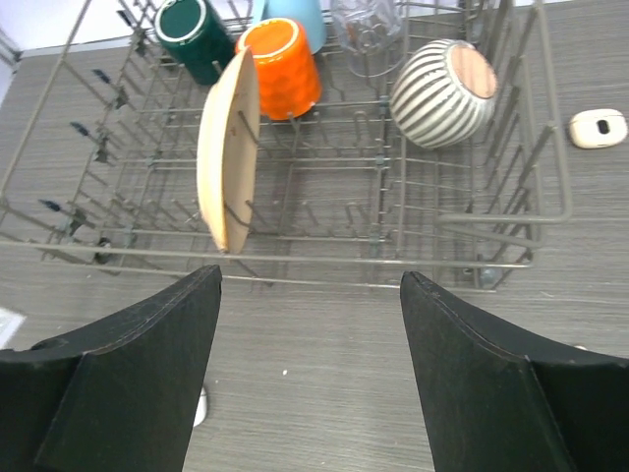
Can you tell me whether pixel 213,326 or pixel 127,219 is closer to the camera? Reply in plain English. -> Between pixel 213,326 and pixel 127,219, the lens is nearest to pixel 213,326.
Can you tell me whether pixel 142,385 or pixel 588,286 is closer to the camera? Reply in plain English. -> Between pixel 142,385 and pixel 588,286, the lens is nearest to pixel 142,385.
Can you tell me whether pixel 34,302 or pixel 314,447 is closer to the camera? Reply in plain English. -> Between pixel 34,302 and pixel 314,447, the lens is nearest to pixel 314,447.
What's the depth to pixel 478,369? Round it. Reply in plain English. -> Pixel 478,369 has a depth from the camera of 3 inches.
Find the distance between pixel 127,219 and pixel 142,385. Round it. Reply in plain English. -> The segment joining pixel 127,219 and pixel 142,385 has a length of 20 inches.
